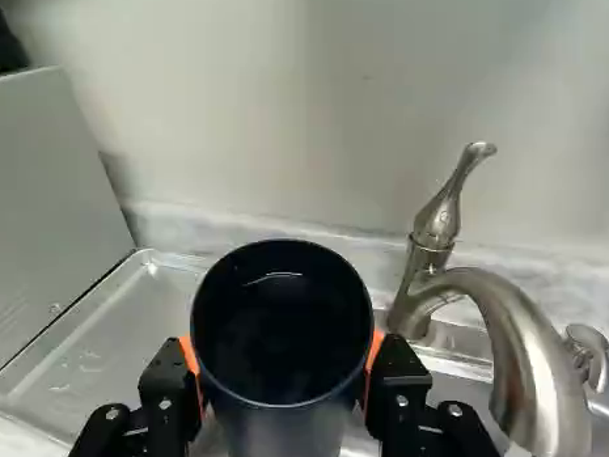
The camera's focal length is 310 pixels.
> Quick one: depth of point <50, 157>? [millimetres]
About 388 millimetres.
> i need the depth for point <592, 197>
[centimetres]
About 40.1 centimetres.
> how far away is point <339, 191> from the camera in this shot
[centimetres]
About 47.3 centimetres.
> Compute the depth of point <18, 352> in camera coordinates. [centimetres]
About 36.0 centimetres.
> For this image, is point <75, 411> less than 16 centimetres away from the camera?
No.
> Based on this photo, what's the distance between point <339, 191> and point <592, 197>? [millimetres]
About 302 millimetres.
